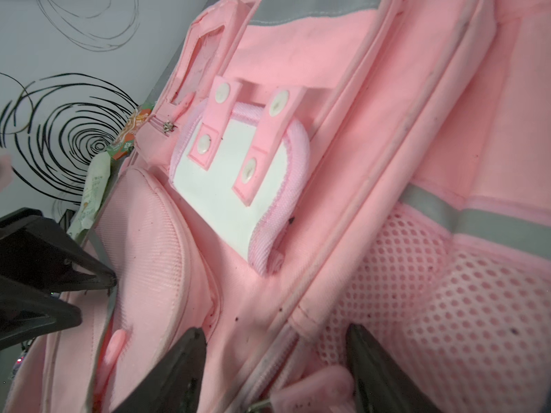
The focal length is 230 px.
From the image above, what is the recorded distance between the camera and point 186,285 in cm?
12.9

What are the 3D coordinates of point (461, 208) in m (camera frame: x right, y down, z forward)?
(0.070, 0.001, 0.087)

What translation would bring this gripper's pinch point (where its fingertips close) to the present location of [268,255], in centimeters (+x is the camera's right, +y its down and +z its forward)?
(-0.1, -3.0, 0.7)

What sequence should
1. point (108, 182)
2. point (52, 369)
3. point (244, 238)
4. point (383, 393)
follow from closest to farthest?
point (383, 393)
point (244, 238)
point (52, 369)
point (108, 182)

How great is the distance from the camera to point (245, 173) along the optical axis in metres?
0.118

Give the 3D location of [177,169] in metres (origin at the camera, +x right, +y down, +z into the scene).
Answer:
(-0.074, -0.026, 0.172)

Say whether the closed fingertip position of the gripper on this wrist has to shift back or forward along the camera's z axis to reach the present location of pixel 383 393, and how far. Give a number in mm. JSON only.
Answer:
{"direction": "back", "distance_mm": 31}

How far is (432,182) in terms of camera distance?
9.1 cm

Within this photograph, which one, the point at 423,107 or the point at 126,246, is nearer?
the point at 423,107

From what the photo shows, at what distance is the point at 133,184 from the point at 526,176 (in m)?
0.263

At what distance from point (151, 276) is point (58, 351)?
0.373ft

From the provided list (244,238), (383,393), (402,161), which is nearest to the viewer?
(383,393)

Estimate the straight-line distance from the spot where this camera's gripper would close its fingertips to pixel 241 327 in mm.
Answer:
20

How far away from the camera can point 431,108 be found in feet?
0.274

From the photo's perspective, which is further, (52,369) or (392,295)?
(52,369)

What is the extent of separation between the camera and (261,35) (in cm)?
16.2

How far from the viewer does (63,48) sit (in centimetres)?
50.9

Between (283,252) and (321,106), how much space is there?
65 millimetres

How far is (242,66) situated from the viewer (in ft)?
0.547

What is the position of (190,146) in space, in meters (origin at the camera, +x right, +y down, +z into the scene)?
(-0.061, -0.040, 0.166)

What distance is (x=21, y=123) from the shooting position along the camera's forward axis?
0.514m

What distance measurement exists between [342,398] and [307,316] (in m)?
0.027

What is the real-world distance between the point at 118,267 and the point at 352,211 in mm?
200

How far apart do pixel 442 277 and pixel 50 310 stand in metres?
0.229

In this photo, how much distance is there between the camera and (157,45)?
1.993ft

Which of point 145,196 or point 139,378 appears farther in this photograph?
point 145,196

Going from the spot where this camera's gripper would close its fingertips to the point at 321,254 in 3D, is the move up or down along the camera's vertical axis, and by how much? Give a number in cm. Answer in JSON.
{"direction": "up", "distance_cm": 3.2}
